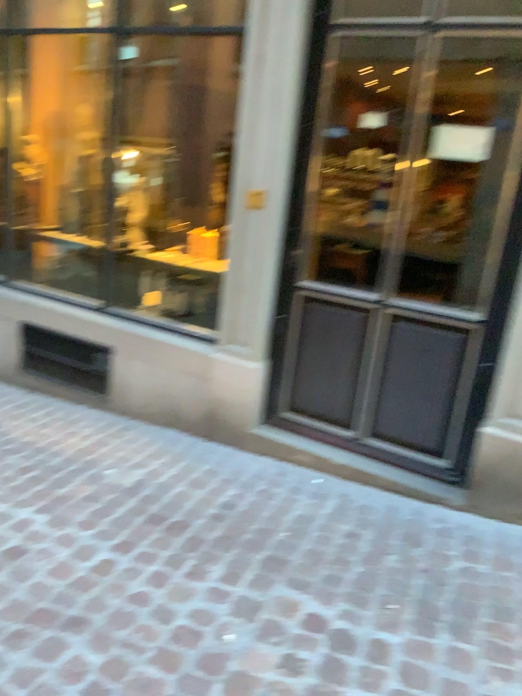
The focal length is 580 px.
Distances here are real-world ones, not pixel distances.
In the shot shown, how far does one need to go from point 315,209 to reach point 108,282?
147 cm

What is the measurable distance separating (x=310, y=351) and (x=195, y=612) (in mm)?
1365

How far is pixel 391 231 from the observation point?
2506 mm

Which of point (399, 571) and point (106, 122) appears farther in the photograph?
point (106, 122)

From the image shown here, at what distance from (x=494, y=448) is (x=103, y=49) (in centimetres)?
385

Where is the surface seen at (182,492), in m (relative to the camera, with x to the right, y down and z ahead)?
(-0.33, 0.65, 2.49)

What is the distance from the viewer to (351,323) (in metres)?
2.68

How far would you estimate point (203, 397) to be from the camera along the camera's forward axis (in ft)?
9.88

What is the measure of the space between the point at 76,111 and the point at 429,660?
4.23 m

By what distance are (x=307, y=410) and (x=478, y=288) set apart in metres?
1.00

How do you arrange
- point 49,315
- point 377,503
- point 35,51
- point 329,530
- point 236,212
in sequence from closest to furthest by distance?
point 329,530 < point 377,503 < point 236,212 < point 49,315 < point 35,51

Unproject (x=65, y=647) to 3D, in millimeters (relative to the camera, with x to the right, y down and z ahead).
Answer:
(-545, 858, 1622)

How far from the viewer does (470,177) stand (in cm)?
235

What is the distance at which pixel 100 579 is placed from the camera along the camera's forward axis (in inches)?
75.0

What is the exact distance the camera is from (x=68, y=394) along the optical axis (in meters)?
3.44

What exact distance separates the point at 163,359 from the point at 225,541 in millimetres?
1214

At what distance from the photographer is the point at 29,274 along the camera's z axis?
3830mm

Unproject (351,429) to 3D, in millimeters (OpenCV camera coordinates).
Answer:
(434, 427, 2775)

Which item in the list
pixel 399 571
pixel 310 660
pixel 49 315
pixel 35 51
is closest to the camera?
pixel 310 660

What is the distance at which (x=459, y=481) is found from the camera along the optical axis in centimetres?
251

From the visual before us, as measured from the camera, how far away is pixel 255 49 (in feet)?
8.33

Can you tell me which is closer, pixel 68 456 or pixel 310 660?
pixel 310 660

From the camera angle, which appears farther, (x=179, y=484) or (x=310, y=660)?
(x=179, y=484)
